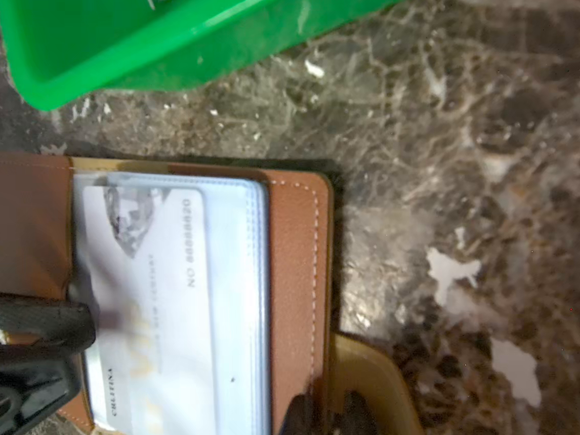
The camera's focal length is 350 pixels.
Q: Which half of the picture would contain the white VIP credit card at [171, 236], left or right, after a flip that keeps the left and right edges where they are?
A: left
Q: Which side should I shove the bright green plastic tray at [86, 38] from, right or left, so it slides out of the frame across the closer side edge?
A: right
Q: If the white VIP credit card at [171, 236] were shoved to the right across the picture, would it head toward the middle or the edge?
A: the middle
